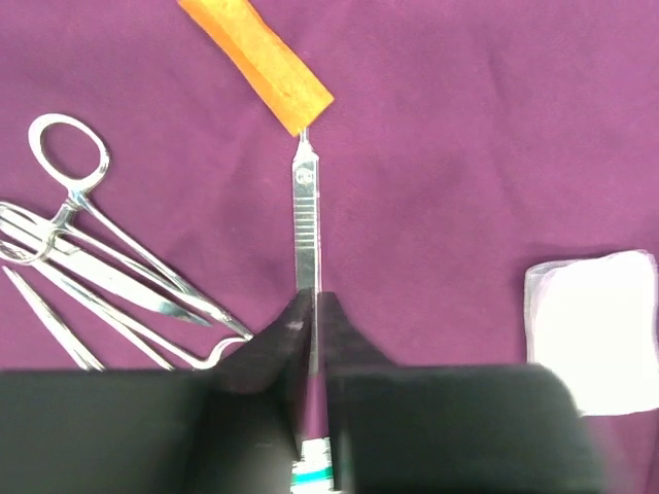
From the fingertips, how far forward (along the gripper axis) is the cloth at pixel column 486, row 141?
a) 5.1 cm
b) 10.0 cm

a) 5.1 cm

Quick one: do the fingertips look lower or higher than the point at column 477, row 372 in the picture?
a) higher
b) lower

a) higher

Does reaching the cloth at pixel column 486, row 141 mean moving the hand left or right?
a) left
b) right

b) right

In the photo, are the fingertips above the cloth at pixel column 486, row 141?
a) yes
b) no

b) no

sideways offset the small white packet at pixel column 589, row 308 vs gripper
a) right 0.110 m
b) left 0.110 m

a) right 0.110 m

